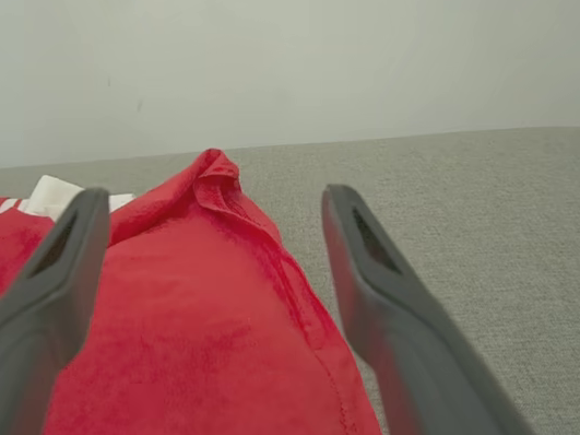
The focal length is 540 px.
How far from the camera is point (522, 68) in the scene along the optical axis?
26.51 inches

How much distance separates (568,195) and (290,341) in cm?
26.9

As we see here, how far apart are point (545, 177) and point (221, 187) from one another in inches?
10.07

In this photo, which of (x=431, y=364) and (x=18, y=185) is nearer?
(x=431, y=364)

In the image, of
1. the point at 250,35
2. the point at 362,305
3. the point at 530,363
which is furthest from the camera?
the point at 250,35

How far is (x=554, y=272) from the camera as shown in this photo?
326mm

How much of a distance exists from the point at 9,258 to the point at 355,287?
24.4 cm

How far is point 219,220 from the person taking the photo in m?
0.341

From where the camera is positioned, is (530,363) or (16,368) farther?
(530,363)

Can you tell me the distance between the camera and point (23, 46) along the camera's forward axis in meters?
0.631

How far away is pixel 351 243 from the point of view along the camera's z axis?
9.9cm

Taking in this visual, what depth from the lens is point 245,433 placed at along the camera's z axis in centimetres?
21.4

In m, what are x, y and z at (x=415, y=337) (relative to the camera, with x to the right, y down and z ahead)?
(0.018, 0.017, 0.082)

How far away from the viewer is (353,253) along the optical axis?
0.097 meters

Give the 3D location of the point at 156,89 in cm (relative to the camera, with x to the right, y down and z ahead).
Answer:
(-16.9, -16.5, 66.5)

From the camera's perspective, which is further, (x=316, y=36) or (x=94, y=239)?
(x=316, y=36)

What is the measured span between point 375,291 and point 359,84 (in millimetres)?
615

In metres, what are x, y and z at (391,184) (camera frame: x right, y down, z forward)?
(0.078, -0.026, 0.425)

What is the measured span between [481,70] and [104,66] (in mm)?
467

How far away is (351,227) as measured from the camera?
103mm

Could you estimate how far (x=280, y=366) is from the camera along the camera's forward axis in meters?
0.234

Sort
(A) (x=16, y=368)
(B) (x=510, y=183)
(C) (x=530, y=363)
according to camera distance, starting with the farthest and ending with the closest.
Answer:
(B) (x=510, y=183)
(C) (x=530, y=363)
(A) (x=16, y=368)
